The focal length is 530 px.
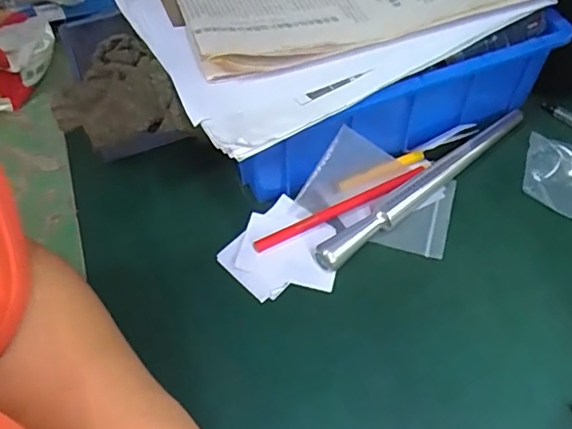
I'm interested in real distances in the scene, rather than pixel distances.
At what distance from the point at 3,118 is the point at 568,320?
81.53 inches

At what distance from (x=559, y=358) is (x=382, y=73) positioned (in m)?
0.23

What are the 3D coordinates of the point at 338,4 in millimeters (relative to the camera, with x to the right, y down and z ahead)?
(41, -164, 409)

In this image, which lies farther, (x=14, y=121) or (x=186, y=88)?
(x=14, y=121)

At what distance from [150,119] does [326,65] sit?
138 millimetres

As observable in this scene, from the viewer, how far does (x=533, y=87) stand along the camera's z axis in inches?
18.28

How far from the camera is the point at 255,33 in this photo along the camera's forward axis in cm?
38.8

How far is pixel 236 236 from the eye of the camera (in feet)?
1.34

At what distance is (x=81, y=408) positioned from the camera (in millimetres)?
247

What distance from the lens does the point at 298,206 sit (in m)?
0.41

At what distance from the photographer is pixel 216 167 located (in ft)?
1.46

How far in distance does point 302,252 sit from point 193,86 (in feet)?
0.48

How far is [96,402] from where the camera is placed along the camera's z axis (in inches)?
9.87

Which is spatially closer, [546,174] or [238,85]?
[238,85]

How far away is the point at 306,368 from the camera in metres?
0.35

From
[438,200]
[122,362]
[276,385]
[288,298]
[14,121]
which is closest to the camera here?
[122,362]

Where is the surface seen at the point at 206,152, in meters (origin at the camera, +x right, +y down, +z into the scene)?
(-0.069, -0.053, 0.453)

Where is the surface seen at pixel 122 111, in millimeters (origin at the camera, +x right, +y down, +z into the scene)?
(-122, -77, 393)

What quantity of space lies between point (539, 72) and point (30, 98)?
6.208 ft

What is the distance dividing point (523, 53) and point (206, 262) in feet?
0.97

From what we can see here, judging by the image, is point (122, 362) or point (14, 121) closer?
point (122, 362)

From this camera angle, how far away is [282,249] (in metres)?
0.40

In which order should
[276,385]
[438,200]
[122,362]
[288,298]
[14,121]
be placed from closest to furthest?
[122,362] → [276,385] → [288,298] → [438,200] → [14,121]
